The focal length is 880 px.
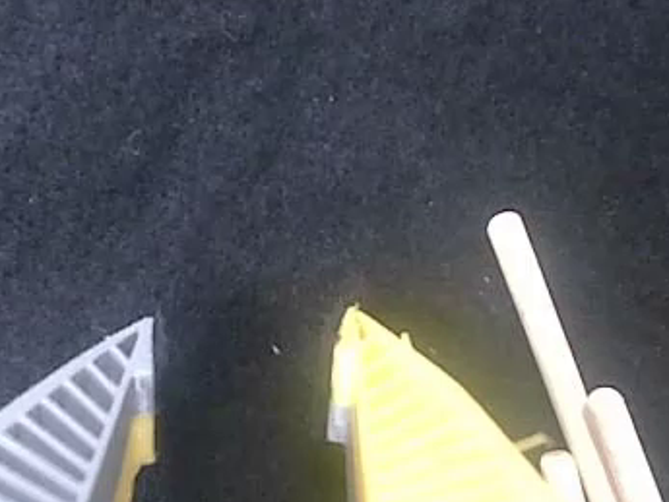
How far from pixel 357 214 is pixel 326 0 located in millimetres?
35

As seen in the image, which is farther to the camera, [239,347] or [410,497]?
[239,347]

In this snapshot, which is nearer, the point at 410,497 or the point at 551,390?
the point at 410,497

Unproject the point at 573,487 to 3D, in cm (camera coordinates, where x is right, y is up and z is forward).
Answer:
(3.6, -3.6, 14.0)

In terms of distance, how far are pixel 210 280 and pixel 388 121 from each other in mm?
39

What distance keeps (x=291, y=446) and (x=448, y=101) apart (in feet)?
0.200

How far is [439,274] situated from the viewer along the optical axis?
14.4 cm

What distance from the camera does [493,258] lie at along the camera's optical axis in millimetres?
145

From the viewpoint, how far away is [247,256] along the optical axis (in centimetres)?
13.9

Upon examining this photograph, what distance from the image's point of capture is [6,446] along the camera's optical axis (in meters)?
0.098

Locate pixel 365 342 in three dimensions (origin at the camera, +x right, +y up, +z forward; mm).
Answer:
(4, -13, 125)

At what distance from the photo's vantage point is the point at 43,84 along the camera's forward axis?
13.3cm

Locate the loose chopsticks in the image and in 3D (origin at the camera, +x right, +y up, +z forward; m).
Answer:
(569, 369), at (0.038, -0.019, 0.147)

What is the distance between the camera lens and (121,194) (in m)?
0.135

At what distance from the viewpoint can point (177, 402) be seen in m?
0.137

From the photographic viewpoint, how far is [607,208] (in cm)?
14.8

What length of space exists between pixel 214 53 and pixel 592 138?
0.063m

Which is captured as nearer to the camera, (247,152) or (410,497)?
(410,497)
